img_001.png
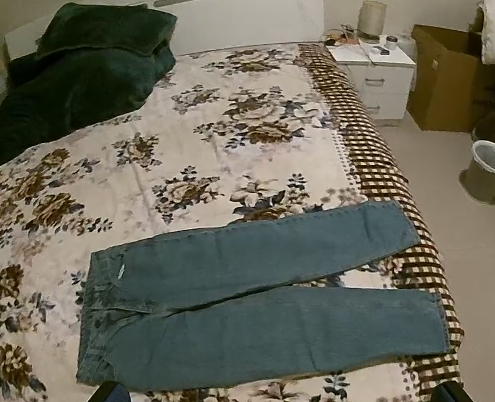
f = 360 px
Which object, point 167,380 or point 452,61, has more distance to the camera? point 452,61
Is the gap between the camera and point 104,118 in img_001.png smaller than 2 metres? Yes.
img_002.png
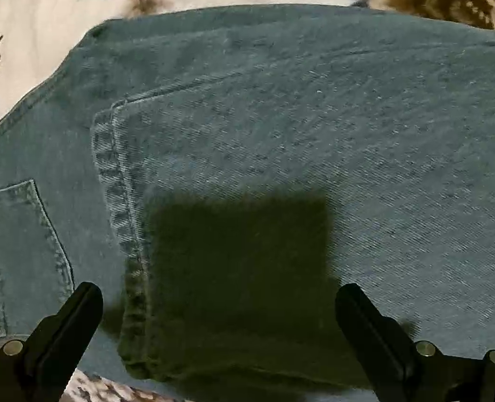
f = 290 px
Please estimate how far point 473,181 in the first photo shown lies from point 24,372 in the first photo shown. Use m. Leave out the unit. 1.94
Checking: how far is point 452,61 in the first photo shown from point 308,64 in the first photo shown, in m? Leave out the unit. 0.86
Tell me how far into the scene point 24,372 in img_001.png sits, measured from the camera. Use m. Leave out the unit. 0.57
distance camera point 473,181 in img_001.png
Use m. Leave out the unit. 1.56
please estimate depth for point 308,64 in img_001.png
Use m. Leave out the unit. 1.44
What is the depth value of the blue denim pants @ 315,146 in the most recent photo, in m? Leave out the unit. 0.12
